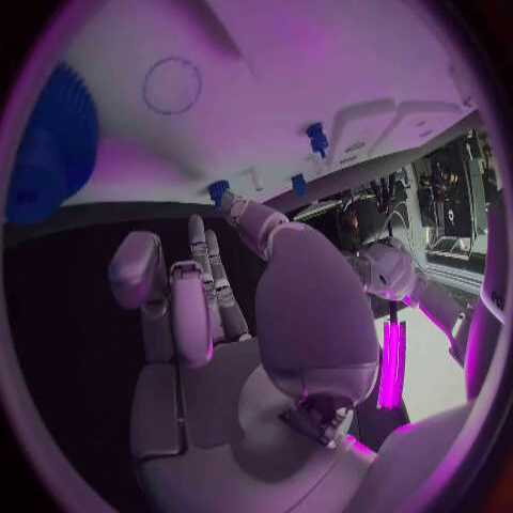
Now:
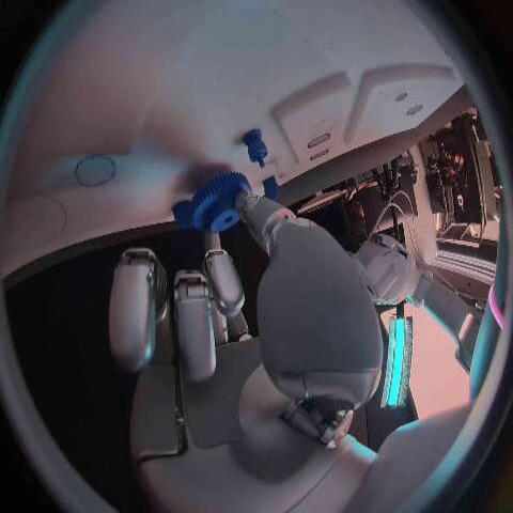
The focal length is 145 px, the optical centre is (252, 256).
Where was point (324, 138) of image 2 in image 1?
[359, 146]
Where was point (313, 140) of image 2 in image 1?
[351, 146]
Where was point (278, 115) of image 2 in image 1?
[341, 119]
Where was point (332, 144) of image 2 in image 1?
[360, 153]
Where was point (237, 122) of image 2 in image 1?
[314, 112]
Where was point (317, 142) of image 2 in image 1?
[353, 148]
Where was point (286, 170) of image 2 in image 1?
[314, 170]
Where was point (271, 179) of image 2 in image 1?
[300, 176]
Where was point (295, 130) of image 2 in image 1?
[346, 134]
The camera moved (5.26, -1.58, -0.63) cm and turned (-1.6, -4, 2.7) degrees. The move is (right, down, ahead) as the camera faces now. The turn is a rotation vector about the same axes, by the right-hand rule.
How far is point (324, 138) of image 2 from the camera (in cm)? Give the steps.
Match in image 1: (359, 146)
Lens distortion: too large to triangulate
Depth ≈ 11.4 cm
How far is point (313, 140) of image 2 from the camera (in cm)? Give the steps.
Match in image 1: (351, 146)
Lens distortion: too large to triangulate
Depth ≈ 11.4 cm
